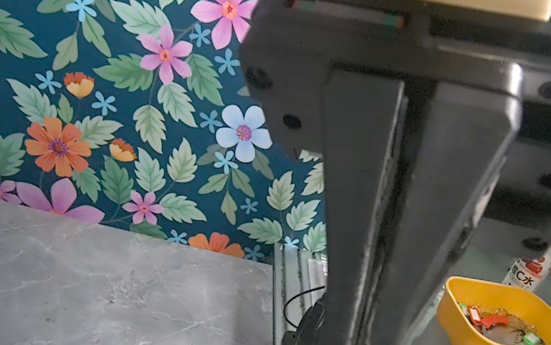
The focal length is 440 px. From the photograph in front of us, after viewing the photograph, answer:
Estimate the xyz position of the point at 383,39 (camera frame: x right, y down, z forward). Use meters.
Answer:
(0.029, -0.032, 0.118)

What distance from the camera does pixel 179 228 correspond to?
0.797m

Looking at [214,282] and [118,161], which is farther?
[118,161]

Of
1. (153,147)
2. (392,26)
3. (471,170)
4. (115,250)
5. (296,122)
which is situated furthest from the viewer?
(153,147)

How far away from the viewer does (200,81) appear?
2.306ft

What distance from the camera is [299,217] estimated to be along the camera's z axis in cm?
78.7

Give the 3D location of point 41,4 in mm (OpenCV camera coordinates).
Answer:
(-297, -199, 668)

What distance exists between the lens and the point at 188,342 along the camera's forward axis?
55.9cm

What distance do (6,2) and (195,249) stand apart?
1.273 feet

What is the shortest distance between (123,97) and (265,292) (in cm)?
34.1

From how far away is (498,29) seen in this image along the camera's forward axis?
0.112 meters

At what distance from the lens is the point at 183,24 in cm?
67.2

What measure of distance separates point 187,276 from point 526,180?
0.595 m

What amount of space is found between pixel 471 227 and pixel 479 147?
0.021 m

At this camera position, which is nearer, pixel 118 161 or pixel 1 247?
pixel 1 247

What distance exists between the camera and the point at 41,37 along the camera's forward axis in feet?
2.240

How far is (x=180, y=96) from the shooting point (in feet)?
2.334

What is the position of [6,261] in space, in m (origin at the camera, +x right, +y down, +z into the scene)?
(-0.326, 0.109, 0.600)

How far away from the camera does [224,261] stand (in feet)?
2.369

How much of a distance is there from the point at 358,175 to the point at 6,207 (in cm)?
70.8

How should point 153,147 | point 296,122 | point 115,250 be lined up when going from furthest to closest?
point 153,147
point 115,250
point 296,122

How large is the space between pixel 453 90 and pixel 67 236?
26.18 inches

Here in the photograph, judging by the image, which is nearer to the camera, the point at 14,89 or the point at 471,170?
the point at 471,170
